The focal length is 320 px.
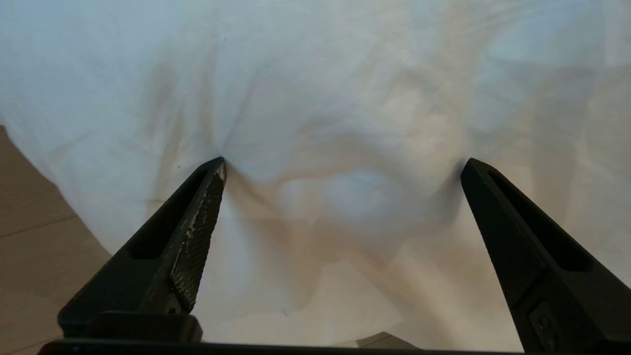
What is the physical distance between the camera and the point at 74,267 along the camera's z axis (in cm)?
52.1

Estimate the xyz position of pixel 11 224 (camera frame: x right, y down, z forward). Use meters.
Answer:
(-0.496, 0.066, 0.511)

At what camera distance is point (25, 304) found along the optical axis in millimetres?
505

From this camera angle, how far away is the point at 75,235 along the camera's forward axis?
1.722 ft

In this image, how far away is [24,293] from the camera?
0.503 metres

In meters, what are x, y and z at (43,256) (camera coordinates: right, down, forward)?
(-0.446, 0.119, 0.512)

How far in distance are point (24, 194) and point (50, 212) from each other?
5.1 centimetres

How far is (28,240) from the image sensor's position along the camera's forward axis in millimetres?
511

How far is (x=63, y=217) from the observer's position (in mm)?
525

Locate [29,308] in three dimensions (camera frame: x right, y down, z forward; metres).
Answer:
(-0.464, 0.202, 0.508)

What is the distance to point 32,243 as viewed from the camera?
512 mm

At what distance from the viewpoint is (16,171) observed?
527 millimetres

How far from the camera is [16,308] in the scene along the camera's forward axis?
50.1 cm
